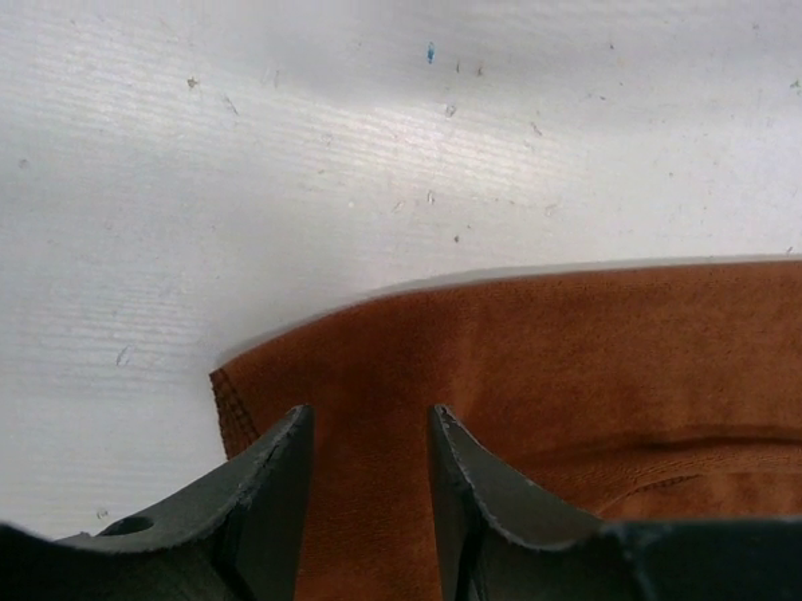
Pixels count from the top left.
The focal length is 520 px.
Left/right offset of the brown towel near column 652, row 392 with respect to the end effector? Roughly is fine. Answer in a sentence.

To be in line with the brown towel near column 652, row 392, the fingertips should slide 0.12 metres to the right.

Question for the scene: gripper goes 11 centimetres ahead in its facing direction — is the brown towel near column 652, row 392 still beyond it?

no

